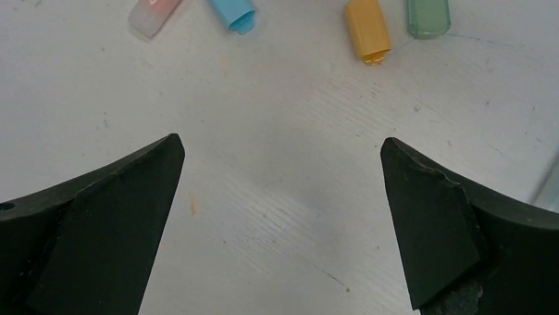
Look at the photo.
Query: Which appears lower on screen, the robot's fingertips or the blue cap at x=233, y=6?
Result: the robot's fingertips
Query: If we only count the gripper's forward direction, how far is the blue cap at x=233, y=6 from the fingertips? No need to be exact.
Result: roughly 13 centimetres
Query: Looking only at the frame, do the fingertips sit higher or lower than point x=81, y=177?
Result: higher
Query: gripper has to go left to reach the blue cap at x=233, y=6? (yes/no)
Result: yes
